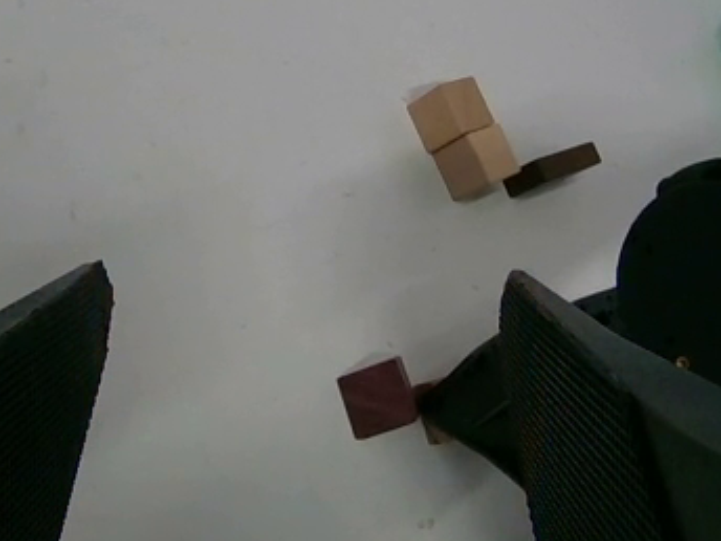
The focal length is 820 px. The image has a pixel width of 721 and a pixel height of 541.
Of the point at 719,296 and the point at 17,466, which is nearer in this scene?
the point at 17,466

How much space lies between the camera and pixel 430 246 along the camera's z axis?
17.38 inches

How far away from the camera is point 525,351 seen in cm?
13.3

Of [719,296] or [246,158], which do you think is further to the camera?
[246,158]

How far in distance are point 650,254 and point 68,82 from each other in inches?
9.64

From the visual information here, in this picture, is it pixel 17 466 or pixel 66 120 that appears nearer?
pixel 17 466

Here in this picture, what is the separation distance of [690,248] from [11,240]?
24.1 cm

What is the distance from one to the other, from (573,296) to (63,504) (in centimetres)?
40.9

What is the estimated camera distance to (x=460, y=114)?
17.22 inches

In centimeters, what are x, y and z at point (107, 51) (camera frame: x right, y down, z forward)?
(-11.3, -9.8, 35.6)

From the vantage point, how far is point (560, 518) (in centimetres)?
11.5

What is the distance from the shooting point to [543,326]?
0.121 m

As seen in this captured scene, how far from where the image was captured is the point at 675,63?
652mm

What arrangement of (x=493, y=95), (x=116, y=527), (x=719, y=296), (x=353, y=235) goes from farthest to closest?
(x=493, y=95), (x=353, y=235), (x=116, y=527), (x=719, y=296)

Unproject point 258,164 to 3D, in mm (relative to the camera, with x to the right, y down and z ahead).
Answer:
(-49, -51, 389)

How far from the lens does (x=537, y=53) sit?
546mm

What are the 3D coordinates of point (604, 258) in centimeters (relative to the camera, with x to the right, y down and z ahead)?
(15.5, -0.8, 52.8)

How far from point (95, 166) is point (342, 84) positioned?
151mm

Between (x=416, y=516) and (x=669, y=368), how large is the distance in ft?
1.014

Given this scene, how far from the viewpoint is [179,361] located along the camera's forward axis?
34.2 cm

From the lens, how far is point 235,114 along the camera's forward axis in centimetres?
38.9

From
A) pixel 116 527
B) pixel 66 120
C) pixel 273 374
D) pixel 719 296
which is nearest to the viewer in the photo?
pixel 719 296

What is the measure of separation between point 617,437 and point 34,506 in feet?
0.263
